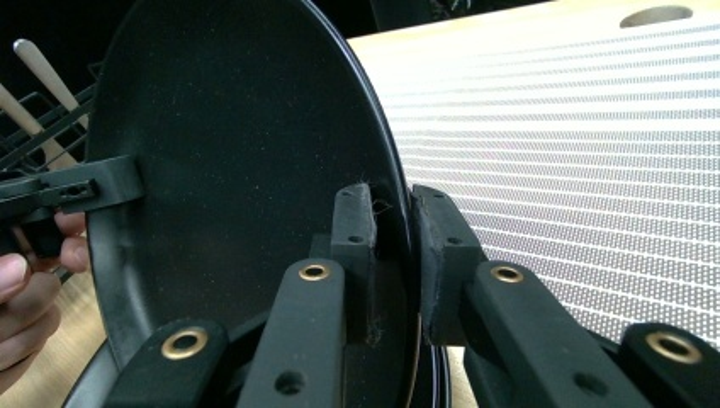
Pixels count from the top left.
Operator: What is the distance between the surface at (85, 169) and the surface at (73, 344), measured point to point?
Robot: roughly 0.198 m
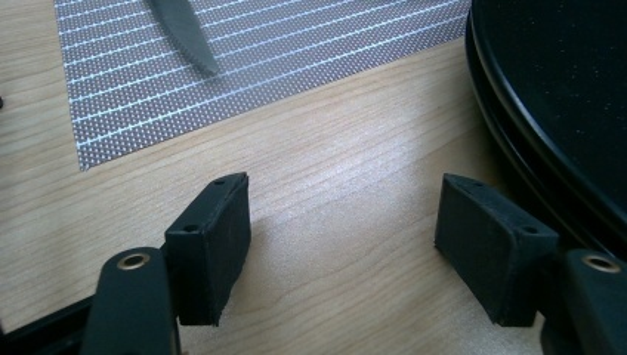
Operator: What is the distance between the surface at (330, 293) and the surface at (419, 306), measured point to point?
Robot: roughly 0.027 m
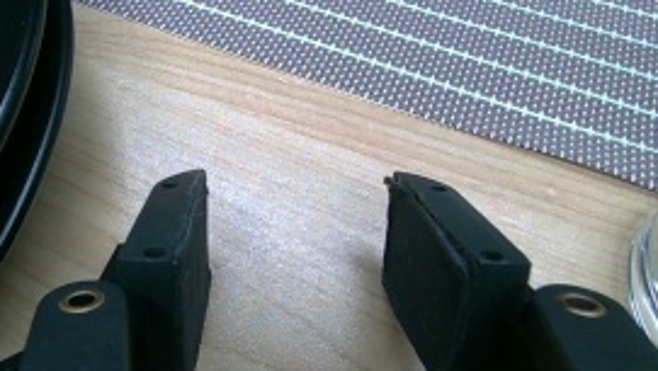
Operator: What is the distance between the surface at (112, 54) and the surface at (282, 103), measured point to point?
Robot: roughly 0.049 m
